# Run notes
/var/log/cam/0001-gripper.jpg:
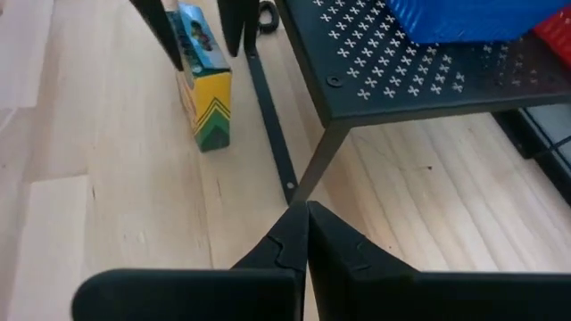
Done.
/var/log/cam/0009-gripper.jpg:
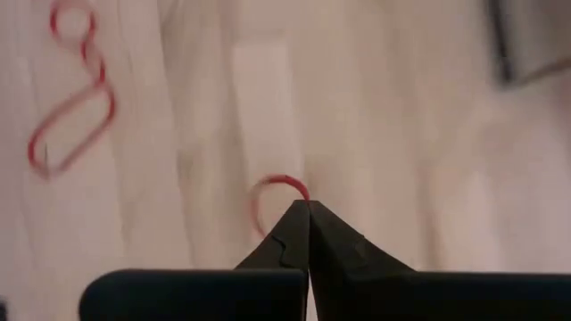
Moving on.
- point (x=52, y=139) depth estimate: 20.8 cm
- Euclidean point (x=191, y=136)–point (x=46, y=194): 11.2 cm
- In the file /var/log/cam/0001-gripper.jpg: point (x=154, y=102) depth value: 29.1 cm
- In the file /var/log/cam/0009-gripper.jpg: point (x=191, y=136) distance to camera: 21.3 cm
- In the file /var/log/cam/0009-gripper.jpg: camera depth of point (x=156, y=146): 21.1 cm
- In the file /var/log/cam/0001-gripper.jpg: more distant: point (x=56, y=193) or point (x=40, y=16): point (x=40, y=16)
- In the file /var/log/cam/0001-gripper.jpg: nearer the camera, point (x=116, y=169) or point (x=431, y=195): point (x=116, y=169)
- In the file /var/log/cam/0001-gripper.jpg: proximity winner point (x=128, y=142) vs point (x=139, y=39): point (x=128, y=142)
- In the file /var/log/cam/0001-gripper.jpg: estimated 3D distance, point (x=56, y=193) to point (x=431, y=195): 34.2 cm
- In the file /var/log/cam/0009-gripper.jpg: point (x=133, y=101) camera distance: 21.2 cm
